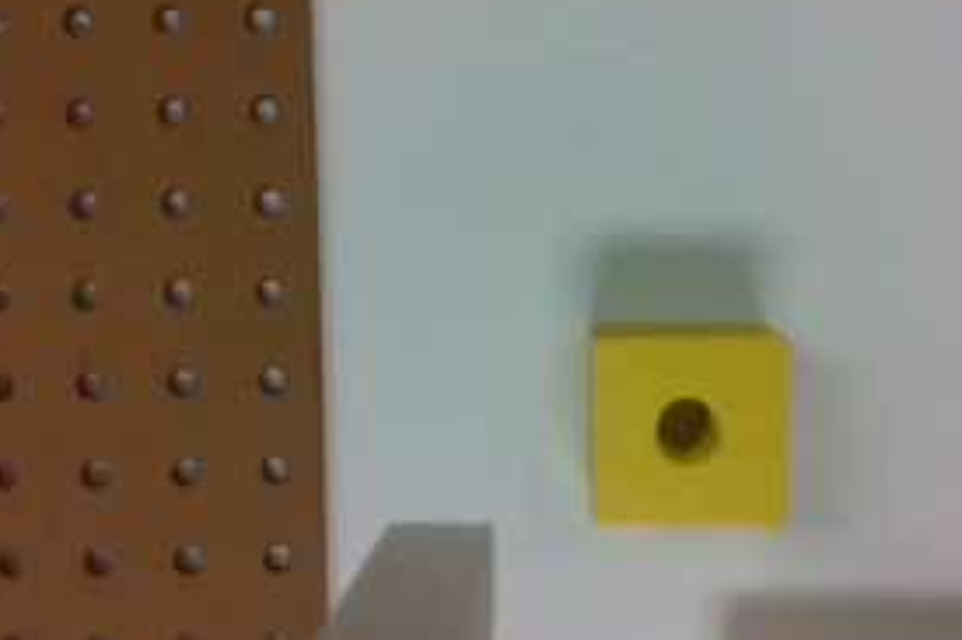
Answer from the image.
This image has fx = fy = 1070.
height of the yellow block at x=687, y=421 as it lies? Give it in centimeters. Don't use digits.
three centimetres
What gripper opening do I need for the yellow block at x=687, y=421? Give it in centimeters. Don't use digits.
five centimetres
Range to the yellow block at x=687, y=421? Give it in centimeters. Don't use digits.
thirty centimetres
